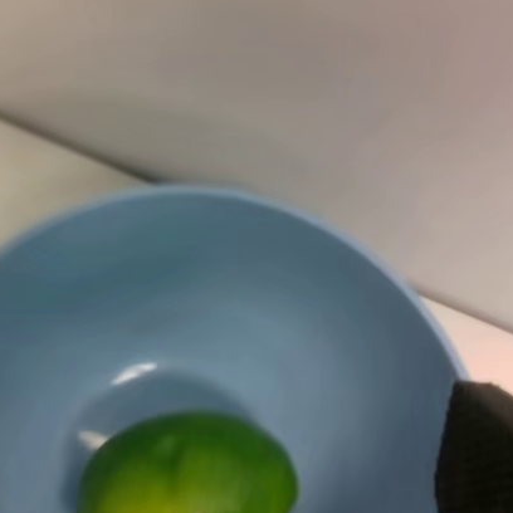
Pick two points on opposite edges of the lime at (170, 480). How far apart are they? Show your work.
Real size ≈ 7.8 cm
Edge pixels: (81, 480), (297, 480)
Apparent size = 297 - 81 = 216 px
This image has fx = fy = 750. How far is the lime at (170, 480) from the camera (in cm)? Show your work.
Distance from the camera = focal length · real size / apparent size = 750 · 7.8 / 216 = 27.1 cm
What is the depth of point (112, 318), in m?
0.316
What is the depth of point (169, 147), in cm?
32.3
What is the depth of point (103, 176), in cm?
38.0
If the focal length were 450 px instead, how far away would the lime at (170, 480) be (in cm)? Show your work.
Distance from the camera = focal length · real size / apparent size = 450 · 7.8 / 216 = 16.2 cm
